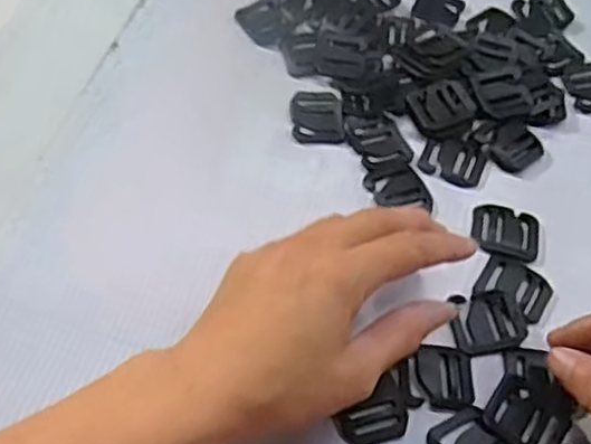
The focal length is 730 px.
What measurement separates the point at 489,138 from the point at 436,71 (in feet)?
0.18

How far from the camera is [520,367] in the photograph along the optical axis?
1.155 ft

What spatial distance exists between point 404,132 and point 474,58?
72 mm

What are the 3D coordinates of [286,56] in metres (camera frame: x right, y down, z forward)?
(-0.006, -0.102, 0.456)

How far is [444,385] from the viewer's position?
1.120 ft

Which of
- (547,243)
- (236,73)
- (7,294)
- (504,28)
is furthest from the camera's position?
(504,28)

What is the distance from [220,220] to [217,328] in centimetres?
11.0

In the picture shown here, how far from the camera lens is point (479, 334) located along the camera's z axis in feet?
1.18

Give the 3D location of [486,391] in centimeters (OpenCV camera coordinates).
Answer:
(8.7, 7.8, 34.2)

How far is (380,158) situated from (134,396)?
21.1 centimetres

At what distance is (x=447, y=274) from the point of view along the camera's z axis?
14.88 inches

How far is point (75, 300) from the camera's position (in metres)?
0.35

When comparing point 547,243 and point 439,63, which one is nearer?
point 547,243

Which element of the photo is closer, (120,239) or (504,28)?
(120,239)

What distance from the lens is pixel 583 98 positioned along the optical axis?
464 mm

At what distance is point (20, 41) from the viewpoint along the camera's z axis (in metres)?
0.44

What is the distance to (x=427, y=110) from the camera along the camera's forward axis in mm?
435

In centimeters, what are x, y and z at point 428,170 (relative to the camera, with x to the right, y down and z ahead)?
(7.4, -2.9, 41.8)

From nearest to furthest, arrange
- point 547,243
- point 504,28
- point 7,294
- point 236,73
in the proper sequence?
point 7,294 < point 547,243 < point 236,73 < point 504,28

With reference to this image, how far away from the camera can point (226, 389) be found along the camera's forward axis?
0.882ft

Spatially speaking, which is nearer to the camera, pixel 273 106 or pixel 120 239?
pixel 120 239

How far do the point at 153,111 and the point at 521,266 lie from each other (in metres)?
0.22

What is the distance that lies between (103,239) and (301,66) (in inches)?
6.52
